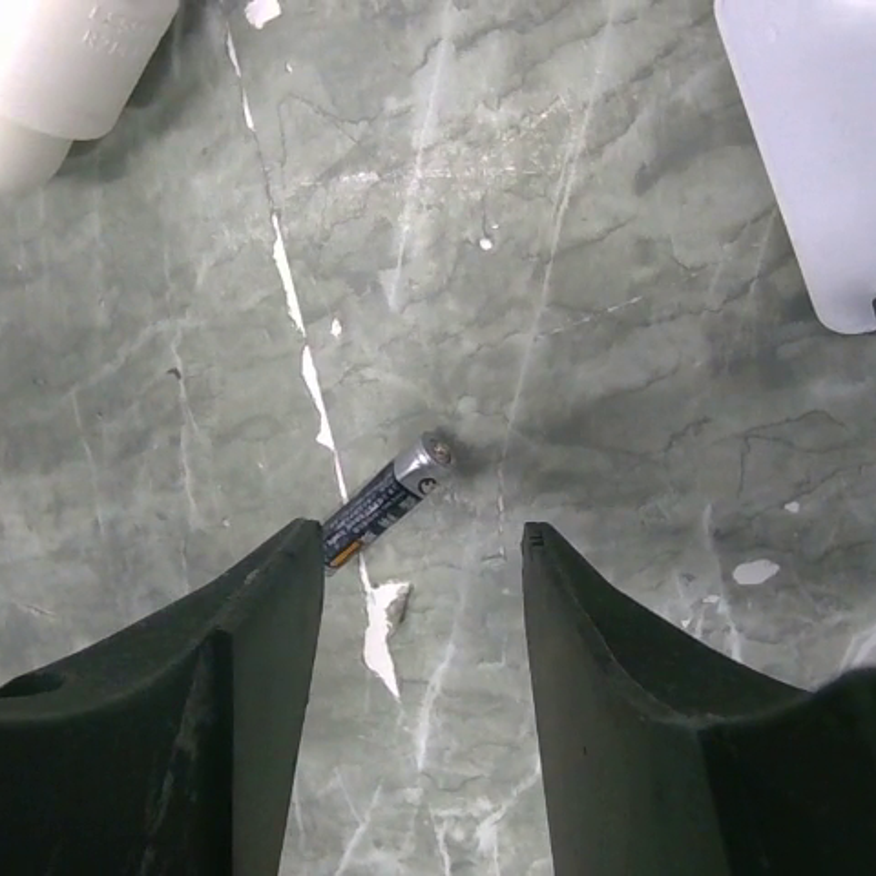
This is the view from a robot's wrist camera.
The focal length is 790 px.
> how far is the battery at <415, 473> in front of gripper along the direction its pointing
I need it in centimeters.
1.5 cm.
